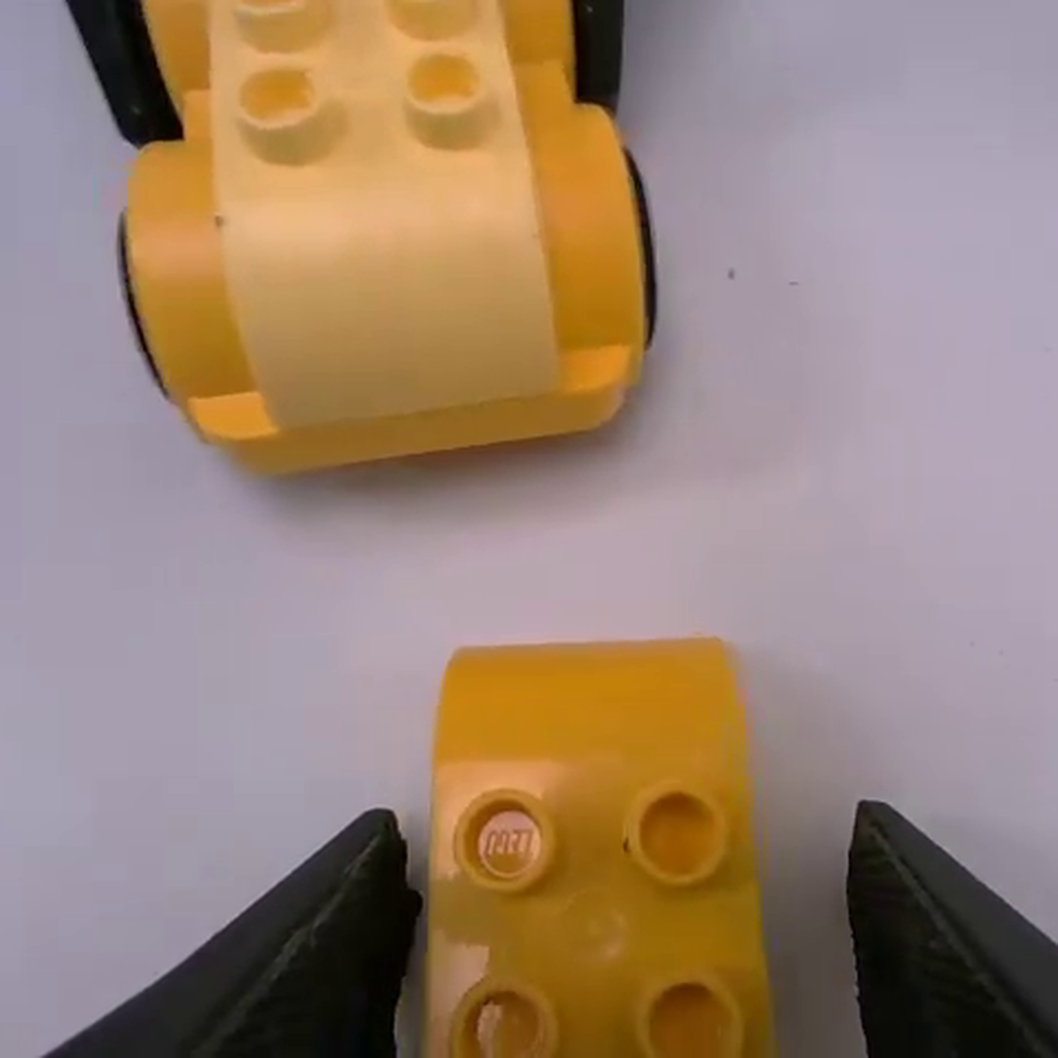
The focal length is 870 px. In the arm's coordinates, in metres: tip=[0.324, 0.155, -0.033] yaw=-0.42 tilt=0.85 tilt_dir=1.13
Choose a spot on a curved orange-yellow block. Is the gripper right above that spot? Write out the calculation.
Curved orange-yellow block: pixel (596, 884)
Where the gripper would land: (630, 856)
Offset right in the picture ≈ -0.004 m
Offset up in the picture ≈ -0.003 m
Picture right, in the arm's axes = (cos(yaw), sin(yaw)) = (cos(-0.42), sin(-0.42)) = (0.913, -0.408)
Picture up, in the arm's axes = (-sin(yaw), cos(yaw)) = (0.408, 0.913)
Move = offset right × picture right + offset up × picture up = -0.004 × (0.913, -0.408) + (-0.003) × (0.408, 0.913) = (-0.005, -0.001) m
New position = tip + move = (0.324, 0.155) + (-0.005, -0.001) = (0.319, 0.154) m
Length of the move = √((-0.005)² + (-0.001)²) = 0.005 m
Lined up (within 0.02 m)? 0.005 < 0.02, so yes
